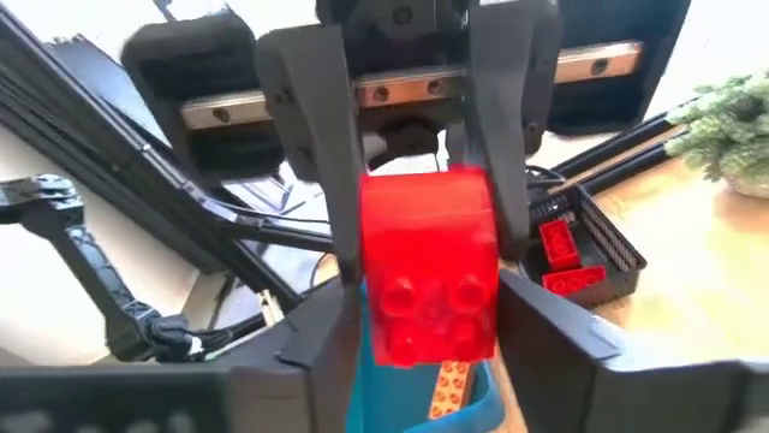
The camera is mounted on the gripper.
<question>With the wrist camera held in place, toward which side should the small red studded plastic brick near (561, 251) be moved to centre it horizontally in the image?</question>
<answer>left</answer>
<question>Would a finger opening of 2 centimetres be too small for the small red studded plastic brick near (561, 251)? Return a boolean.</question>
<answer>True</answer>
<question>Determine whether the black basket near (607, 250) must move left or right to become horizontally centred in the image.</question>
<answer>left</answer>
